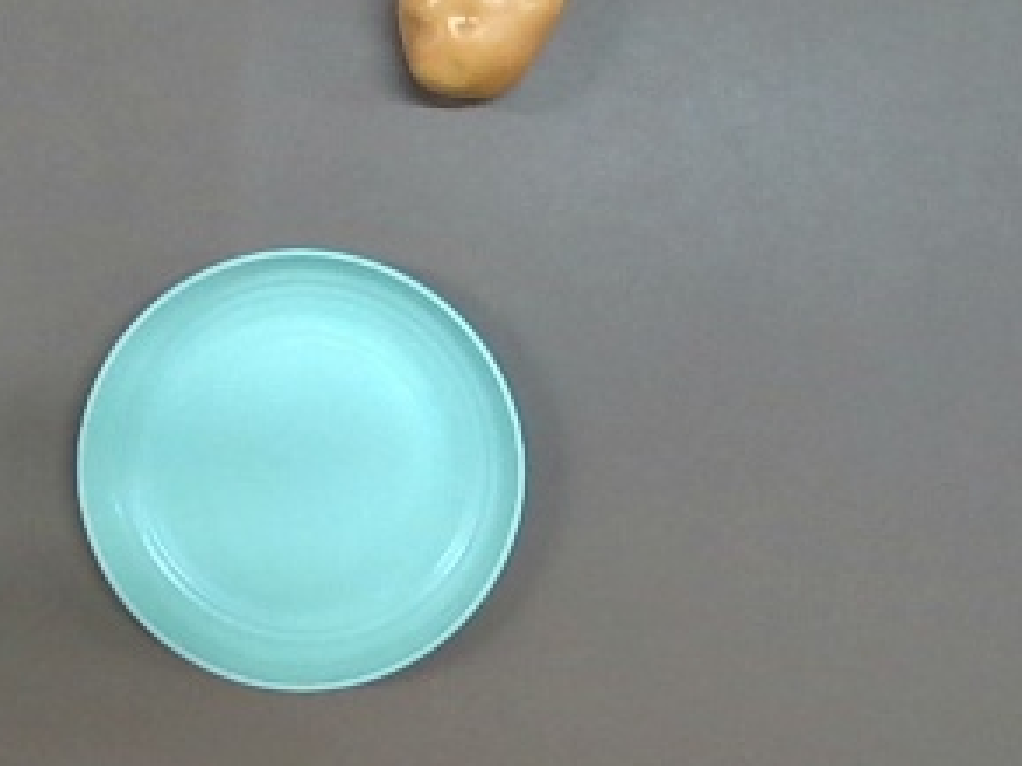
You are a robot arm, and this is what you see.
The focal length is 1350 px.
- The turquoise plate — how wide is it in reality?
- roughly 19.7 cm
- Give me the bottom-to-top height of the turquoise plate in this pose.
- roughly 2.0 cm
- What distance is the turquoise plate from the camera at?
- roughly 61.4 cm
